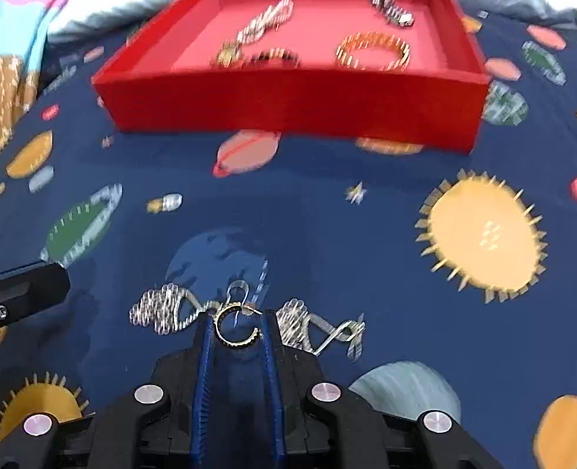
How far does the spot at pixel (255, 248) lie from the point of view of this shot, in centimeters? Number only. 17.2
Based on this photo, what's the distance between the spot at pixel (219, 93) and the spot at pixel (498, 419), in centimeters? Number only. 21.2
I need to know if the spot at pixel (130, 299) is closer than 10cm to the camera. nope
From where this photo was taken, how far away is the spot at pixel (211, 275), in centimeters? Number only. 16.7
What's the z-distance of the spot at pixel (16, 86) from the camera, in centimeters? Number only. 33.5
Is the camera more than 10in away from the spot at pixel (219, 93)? nope
